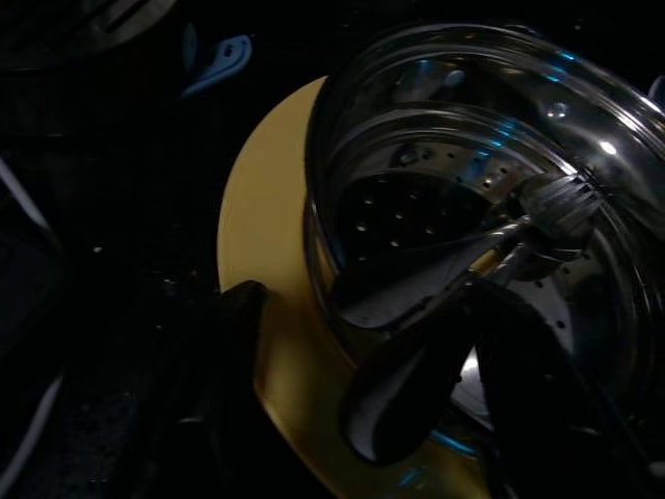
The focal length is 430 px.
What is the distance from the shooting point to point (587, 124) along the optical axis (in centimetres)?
18.0

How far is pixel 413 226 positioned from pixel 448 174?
34 millimetres

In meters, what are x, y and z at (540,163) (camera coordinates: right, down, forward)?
(0.094, -0.037, 0.193)

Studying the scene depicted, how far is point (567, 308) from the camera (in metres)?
0.174

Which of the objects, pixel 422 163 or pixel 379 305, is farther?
pixel 422 163

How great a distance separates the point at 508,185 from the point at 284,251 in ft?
0.365

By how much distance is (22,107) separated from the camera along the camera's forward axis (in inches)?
6.36

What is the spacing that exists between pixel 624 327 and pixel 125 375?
0.187m

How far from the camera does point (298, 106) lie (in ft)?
0.600

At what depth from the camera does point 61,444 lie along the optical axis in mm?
125

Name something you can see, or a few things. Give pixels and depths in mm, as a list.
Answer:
- perforated spoon [417, 251]: 128 mm

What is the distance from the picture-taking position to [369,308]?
0.117 meters

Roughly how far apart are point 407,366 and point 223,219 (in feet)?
0.289

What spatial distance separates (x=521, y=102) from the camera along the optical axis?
184 millimetres

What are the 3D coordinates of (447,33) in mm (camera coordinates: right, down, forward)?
(42, -80, 160)

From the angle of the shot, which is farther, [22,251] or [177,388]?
[22,251]

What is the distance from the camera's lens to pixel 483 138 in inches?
7.58

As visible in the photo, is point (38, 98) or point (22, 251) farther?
point (38, 98)
